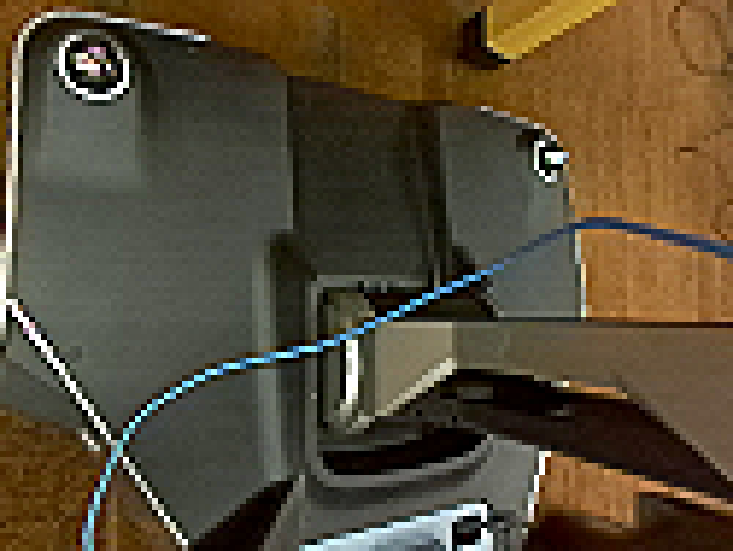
<question>Range to pixel x=501, y=55? [m]</question>
<answer>About 0.991 m</answer>
<question>Determine whether pixel x=401, y=272 is located at a distance greater than 0.3 m from the camera. Return a boolean.</question>
<answer>True</answer>
<question>What distance is pixel x=624, y=38 from the camera at? [m]</question>
<answer>About 1.287 m</answer>
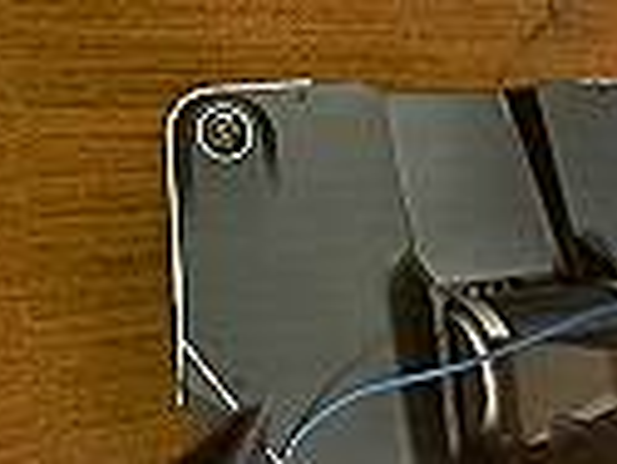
<question>Range to pixel x=501, y=140? [m]</question>
<answer>About 0.531 m</answer>
<question>Determine whether pixel x=412, y=51 is located at a distance greater than 1 m from the camera. Return a boolean.</question>
<answer>False</answer>
<question>What distance is pixel x=466, y=86 from the camera at? [m]</question>
<answer>About 0.644 m</answer>
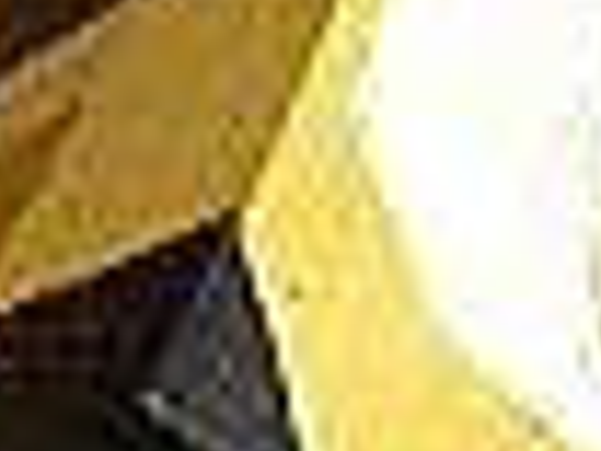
<question>Range to pixel x=444, y=179? [m]</question>
<answer>About 0.324 m</answer>
<question>Determine whether pixel x=572, y=179 is located at a distance greater than 0.2 m from the camera. Return a boolean.</question>
<answer>True</answer>
<question>What distance is pixel x=40, y=237 from the camera at? [m]</question>
<answer>About 0.335 m</answer>
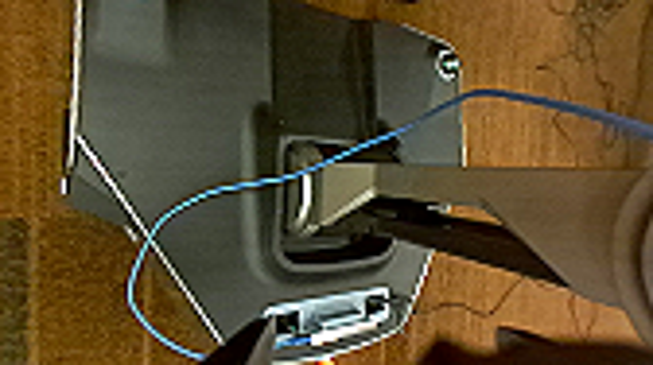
<question>Range to pixel x=270, y=227? [m]</question>
<answer>About 0.478 m</answer>
<question>Determine whether pixel x=491, y=207 is located at a distance greater than 0.32 m from the camera. Return a boolean.</question>
<answer>False</answer>
<question>What distance is pixel x=332, y=52 from the camera at? [m]</question>
<answer>About 0.601 m</answer>
